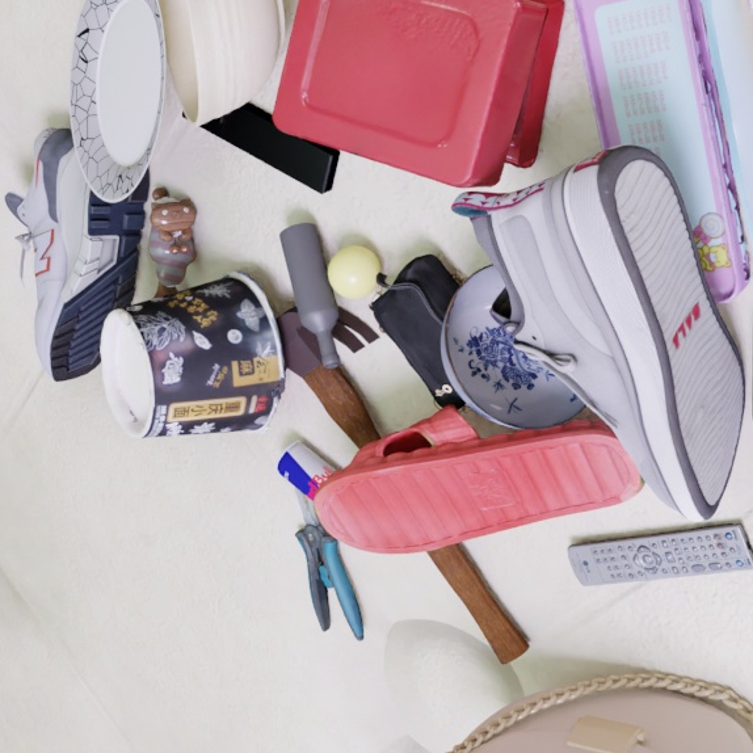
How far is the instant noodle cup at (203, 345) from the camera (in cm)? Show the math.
Edges: (100, 354), (284, 354)
Actual span across the view ≈ 14.9 cm
Span in the image = 284 - 100 = 184 px
Focal length ≈ 1200 px
Distance = focal length × actual span / span in the image = 1200 × 14.9 / 184 = 97.2 cm
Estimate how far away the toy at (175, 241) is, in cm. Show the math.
Edges: (165, 188), (163, 296)
Actual span across the view ≈ 9.2 cm
Span in the image = √((165 - 163)² + (296 - 188)²) = 108 px
Distance = focal length × actual span / span in the image = 1200 × 9.2 / 108 = 102.2 cm
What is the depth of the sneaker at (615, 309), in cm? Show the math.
Edges: (551, 176), (707, 520)
Actual span across the view ≈ 22.9 cm
Span in the image = √((707 - 551)² + (520 - 176)²) = 378 px
Distance = focal length × actual span / span in the image = 1200 × 22.9 / 378 = 72.7 cm
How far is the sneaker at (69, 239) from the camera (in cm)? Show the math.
Edges: (74, 147), (40, 359)
Actual span across the view ≈ 19.4 cm
Span in the image = √((74 - 40)² + (359 - 147)²) = 215 px
Distance = focal length × actual span / span in the image = 1200 × 19.4 / 215 = 108.3 cm
